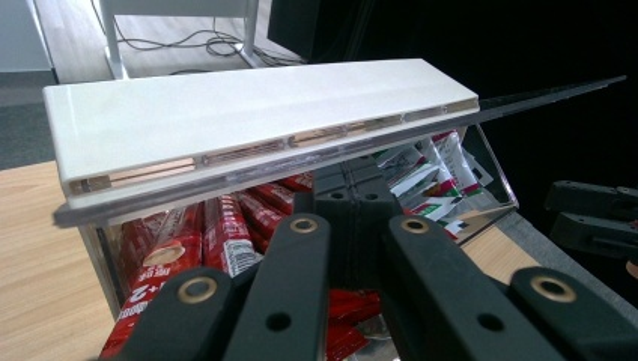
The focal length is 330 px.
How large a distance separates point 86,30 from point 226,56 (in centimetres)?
78.7

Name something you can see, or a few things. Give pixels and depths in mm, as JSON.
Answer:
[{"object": "white lid", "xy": [256, 119], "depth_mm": 165}]

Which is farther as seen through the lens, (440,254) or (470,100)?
(470,100)

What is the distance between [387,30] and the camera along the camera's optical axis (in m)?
1.377

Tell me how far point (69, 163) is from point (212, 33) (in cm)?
247.2

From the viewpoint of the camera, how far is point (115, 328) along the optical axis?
0.098 m

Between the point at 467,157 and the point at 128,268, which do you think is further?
the point at 467,157

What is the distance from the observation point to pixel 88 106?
0.141m

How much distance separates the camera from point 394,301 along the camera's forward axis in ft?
0.245

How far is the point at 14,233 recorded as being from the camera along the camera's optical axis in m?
0.344

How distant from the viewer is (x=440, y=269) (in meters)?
0.061

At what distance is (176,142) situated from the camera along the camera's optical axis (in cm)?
13.9

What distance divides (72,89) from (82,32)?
2270mm

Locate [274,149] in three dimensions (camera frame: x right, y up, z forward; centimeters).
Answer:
(-2.2, 1.5, 16.2)

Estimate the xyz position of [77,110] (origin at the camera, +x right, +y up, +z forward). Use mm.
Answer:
(-102, 30, 137)

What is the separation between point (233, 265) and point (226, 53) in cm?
224.5

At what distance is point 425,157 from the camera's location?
9.53 inches

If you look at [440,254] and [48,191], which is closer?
[440,254]
